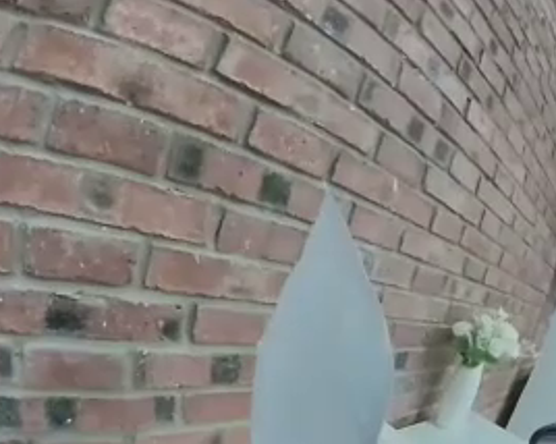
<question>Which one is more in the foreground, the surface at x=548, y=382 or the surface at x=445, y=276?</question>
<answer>the surface at x=445, y=276</answer>
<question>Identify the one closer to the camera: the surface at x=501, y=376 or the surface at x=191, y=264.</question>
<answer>the surface at x=191, y=264</answer>
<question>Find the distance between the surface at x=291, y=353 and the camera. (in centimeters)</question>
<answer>about 11.7cm</answer>
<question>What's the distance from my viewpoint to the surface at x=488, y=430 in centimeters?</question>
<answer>about 58.1cm</answer>
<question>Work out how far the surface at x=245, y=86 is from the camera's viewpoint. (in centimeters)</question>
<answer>about 36.1cm</answer>
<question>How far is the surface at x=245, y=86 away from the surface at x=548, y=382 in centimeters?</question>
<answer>about 142.8cm</answer>
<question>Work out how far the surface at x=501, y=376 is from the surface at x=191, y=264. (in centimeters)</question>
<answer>about 118.8cm</answer>
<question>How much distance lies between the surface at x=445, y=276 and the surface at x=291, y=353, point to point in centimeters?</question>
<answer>about 57.8cm</answer>
